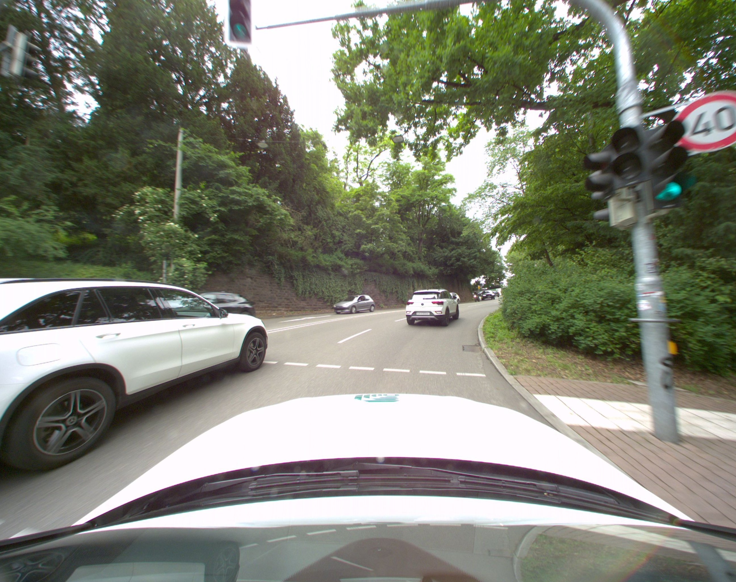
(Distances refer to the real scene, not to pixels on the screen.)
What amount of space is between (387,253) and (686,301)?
2824 centimetres

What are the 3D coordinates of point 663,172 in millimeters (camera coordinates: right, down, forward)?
(3070, -1217, 2911)

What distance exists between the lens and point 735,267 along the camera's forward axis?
6356mm

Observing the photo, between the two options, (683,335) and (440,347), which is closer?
(683,335)

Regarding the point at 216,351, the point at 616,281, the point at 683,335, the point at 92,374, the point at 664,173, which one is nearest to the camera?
the point at 92,374

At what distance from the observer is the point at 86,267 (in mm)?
13704

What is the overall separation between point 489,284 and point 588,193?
78324 millimetres

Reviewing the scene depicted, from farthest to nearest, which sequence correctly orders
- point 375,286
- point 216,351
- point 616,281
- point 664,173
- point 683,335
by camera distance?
point 375,286, point 616,281, point 683,335, point 216,351, point 664,173

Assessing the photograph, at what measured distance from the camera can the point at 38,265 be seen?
12.8 metres

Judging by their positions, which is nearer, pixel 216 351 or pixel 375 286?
pixel 216 351

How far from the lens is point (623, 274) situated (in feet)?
22.3

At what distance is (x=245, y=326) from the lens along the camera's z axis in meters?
5.09

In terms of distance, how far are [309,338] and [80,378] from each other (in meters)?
6.43

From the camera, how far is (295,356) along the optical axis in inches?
251

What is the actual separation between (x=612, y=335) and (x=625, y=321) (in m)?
0.36

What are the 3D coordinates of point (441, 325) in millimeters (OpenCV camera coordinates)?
(2835, 1470, 11341)

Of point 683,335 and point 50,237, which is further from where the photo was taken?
point 50,237

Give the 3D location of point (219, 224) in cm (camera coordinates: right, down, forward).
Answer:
(-853, -353, 1527)

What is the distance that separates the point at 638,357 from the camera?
19.2 ft

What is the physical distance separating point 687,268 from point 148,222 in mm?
18458

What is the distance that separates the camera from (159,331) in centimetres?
334

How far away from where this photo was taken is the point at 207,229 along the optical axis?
1452cm

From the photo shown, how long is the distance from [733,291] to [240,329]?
975 centimetres
